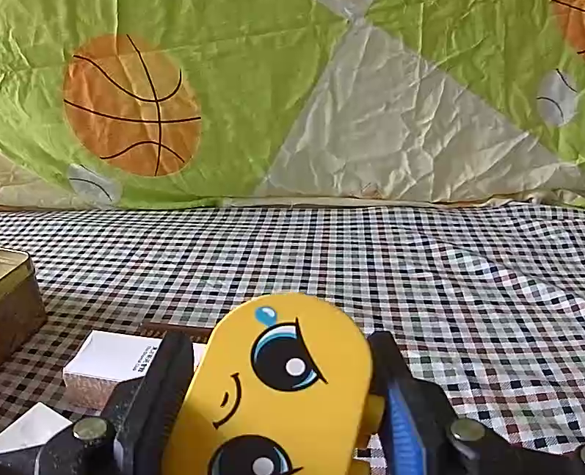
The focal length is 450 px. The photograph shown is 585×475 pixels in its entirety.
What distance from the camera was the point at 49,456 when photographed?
0.213 ft

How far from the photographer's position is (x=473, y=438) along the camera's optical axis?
2.91 inches

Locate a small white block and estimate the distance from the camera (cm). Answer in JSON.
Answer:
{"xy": [28, 429], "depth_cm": 18.0}

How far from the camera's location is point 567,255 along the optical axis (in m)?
0.381

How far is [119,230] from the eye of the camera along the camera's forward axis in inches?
18.12

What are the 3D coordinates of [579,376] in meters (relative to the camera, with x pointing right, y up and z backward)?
(0.183, -0.089, -0.235)

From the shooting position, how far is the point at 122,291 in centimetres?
34.9

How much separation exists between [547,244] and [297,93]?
29.5cm

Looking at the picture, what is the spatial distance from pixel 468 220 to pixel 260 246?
0.222 meters

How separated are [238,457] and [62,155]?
479 mm

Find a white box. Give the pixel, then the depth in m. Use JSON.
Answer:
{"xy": [117, 366], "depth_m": 0.223}

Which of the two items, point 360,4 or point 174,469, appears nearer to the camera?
point 174,469

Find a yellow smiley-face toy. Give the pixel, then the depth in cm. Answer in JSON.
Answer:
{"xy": [271, 418], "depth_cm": 8.8}

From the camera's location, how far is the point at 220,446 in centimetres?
8.4

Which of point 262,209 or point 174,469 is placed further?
point 262,209

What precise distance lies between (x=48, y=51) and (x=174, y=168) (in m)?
0.197

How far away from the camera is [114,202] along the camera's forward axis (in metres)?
0.508

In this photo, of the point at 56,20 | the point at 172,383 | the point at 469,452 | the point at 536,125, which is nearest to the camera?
the point at 469,452

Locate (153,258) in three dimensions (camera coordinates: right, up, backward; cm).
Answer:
(-12.9, -2.0, -40.3)

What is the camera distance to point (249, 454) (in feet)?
0.272
